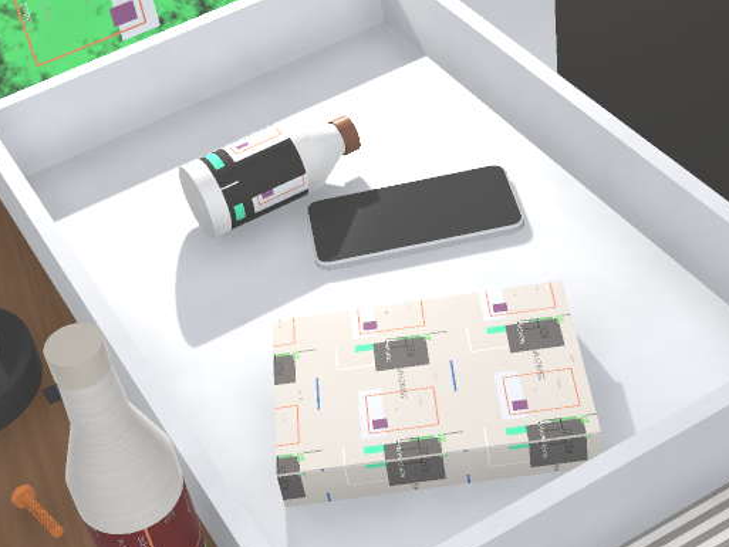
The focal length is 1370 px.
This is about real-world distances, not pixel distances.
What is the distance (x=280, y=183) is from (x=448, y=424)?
278mm

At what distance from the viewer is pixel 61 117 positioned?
115.4 centimetres

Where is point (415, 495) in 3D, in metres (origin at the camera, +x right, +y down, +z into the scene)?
(0.032, 0.140, 0.868)

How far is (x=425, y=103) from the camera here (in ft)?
3.846

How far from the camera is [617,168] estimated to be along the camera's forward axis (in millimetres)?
1009

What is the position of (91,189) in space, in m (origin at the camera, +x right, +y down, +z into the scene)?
(-0.228, -0.070, 1.144)

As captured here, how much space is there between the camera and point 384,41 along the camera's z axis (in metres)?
1.249

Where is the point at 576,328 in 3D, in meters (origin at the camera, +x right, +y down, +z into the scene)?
(0.147, 0.039, 0.956)

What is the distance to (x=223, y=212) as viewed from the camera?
1043mm

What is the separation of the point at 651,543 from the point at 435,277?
0.274 meters

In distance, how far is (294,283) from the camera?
1.027 metres

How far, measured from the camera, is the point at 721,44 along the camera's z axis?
3.878 ft

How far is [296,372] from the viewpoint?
3.001 feet

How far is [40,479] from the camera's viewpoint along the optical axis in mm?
920
